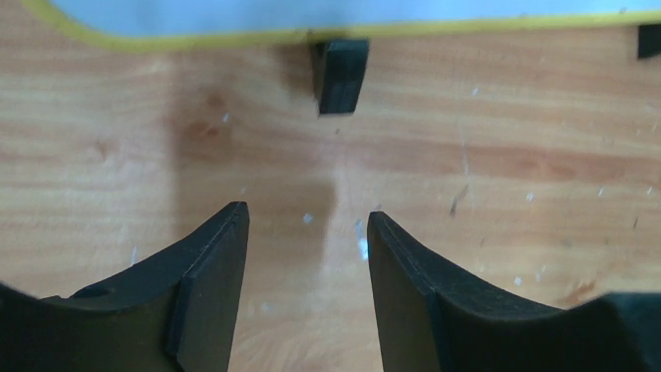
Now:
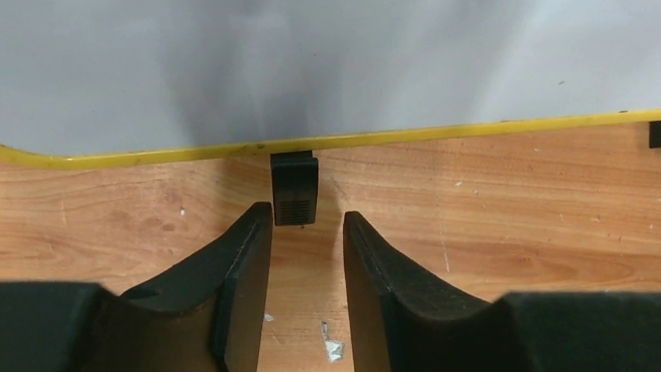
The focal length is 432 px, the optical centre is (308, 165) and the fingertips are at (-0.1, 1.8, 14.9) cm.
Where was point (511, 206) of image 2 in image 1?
[521, 112]
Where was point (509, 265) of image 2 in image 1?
[520, 167]
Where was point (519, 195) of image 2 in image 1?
[527, 101]
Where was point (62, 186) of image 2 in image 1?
[111, 90]
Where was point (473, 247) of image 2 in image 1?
[488, 150]
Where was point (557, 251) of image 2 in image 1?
[561, 155]
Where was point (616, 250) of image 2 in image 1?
[610, 154]
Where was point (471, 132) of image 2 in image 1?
[494, 27]
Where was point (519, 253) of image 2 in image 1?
[528, 156]
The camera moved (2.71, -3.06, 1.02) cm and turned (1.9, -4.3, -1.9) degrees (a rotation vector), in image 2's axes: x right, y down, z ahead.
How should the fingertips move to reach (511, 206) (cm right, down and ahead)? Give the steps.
Same point in image 1: (521, 112)
Lens distortion: small
With the camera's turn undone = (521, 112) rotated by (-1.9, 4.3, 1.9) degrees = (564, 132)
Shift in y = 132 - 206 = -74 px
Pixels from centre = 132 - 165 = -33 px
Depth = (focal length × move down - pixels from centre × move ahead) / shift = (432 × (-3.06) - (-33) × 1.02) / (-74) = (-1321.92 - (-33.66)) / (-74) = -1288.26 / (-74) = 17.4 cm
Right of the camera = (x - centre x) × depth / focal length = (511 - 308) × 17.4 / 432 = 8.2 cm
Down from the camera = (y - centre y) × depth / focal length = (206 - 165) × 17.4 / 432 = 1.7 cm
From the fingertips = (right, down, depth) - fingertips = (8.2, 1.7, 17.4) - (-0.1, 1.8, 14.9) = (8.3, -0.1, 2.5) cm
Between the fingers? no
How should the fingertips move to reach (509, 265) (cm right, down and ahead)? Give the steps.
Same point in image 1: (520, 167)
Lens distortion: small
With the camera's turn undone = (520, 167) rotated by (-1.9, 4.3, 1.9) degrees = (562, 190)
Shift in y = 190 - 265 = -75 px
Pixels from centre = 190 - 165 = 25 px
Depth = (focal length × move down - pixels from centre × move ahead) / shift = (432 × (-3.06) - 25 × 1.02) / (-75) = (-1321.92 - 25.5) / (-75) = -1347.42 / (-75) = 18.0 cm
Right of the camera = (x - centre x) × depth / focal length = (509 - 308) × 18.0 / 432 = 8.4 cm
Down from the camera = (y - centre y) × depth / focal length = (265 - 165) × 18.0 / 432 = 4.2 cm
From the fingertips = (right, down, depth) - fingertips = (8.4, 4.2, 18.0) - (-0.1, 1.8, 14.9) = (8.5, 2.4, 3.1) cm
Between the fingers? no
